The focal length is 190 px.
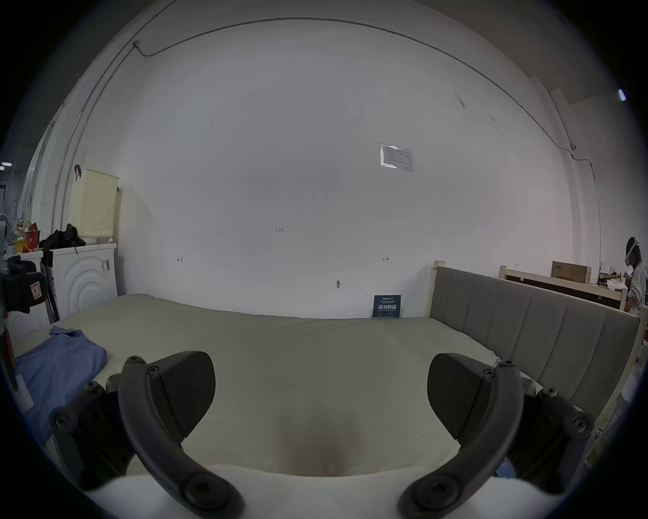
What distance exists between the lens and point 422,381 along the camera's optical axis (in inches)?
17.98

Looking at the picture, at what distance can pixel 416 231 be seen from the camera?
108.3cm

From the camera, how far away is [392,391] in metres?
0.437

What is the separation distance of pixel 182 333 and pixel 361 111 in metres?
1.548

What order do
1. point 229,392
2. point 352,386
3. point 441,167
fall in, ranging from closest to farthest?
point 229,392
point 352,386
point 441,167

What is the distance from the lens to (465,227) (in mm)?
1116

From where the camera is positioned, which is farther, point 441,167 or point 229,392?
point 441,167

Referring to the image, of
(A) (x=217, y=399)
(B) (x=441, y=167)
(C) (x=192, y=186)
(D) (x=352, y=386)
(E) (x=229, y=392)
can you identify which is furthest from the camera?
(B) (x=441, y=167)

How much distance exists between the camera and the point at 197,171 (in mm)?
921

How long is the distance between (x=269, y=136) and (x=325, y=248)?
2.444 feet

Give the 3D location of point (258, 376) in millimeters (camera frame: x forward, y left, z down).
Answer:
(477, 195, 343)

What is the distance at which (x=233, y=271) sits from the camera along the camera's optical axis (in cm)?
100.2

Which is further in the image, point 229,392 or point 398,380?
point 398,380

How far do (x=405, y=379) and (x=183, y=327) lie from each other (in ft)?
2.963

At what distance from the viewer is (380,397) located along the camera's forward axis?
41.4 cm

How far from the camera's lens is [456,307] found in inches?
31.07

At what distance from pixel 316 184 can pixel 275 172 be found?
0.239 m

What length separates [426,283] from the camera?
1117mm

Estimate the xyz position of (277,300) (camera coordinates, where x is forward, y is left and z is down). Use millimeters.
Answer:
(1036, 262, 228)

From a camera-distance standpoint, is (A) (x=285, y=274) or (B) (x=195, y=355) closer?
(B) (x=195, y=355)

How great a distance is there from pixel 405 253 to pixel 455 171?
2.481 feet

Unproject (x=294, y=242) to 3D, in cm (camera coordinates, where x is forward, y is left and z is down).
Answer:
(102.3, 16.2, -9.5)

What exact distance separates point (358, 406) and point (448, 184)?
1366 millimetres
